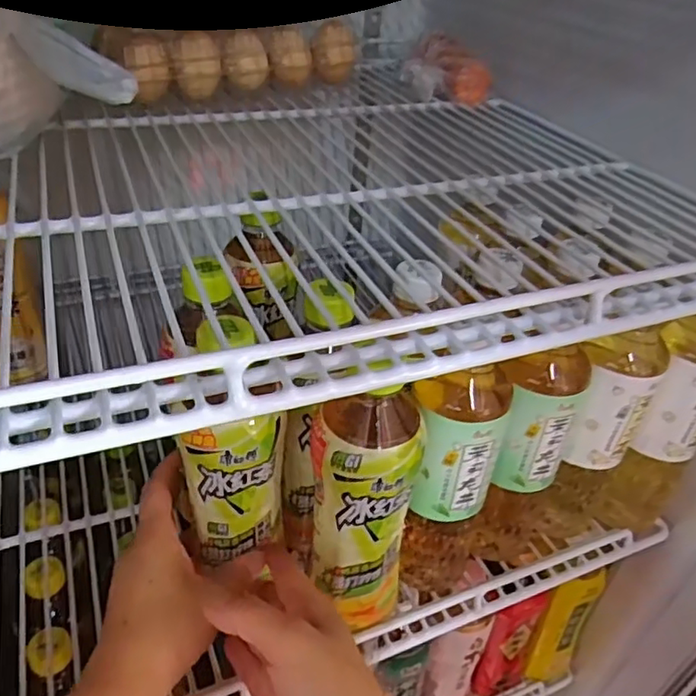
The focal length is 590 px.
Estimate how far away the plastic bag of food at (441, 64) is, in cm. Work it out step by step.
Edges: (400, 74), (491, 74)
Actual span ≈ 8.7 cm
Apparent span = 491 − 400 = 91 px
Distance from the camera = focal length × actual span ÷ apparent span = 590 × 8.7 ÷ 91 = 56.4 cm
